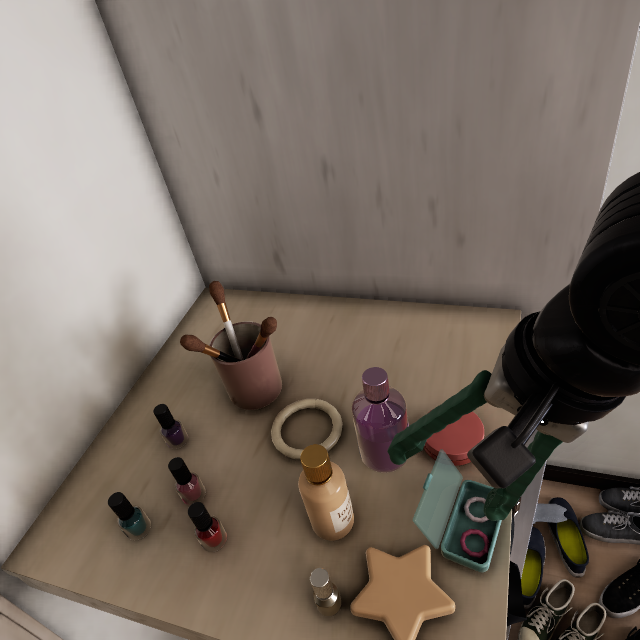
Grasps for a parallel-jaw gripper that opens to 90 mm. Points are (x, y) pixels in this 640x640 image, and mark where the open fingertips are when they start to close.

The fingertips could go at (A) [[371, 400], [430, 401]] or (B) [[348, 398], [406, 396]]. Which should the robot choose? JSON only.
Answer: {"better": "B", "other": "finger_hits_object"}

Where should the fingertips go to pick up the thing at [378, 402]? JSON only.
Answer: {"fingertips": [[353, 400], [401, 395]]}

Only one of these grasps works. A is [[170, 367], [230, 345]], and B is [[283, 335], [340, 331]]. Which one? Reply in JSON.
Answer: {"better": "A", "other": "finger_hits_object"}

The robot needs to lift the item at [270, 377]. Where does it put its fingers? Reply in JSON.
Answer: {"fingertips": [[245, 342], [295, 332]]}

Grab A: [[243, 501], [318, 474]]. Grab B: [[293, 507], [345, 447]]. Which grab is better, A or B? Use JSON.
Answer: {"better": "B", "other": "finger_hits_object"}

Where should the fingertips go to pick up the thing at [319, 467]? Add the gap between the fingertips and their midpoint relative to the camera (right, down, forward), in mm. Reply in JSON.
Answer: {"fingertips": [[294, 488], [348, 471]], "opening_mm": 49, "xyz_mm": [1, 139, 449]}

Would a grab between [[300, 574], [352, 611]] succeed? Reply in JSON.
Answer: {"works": true}

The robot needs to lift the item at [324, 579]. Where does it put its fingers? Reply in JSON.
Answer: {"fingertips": [[304, 605], [346, 585]]}

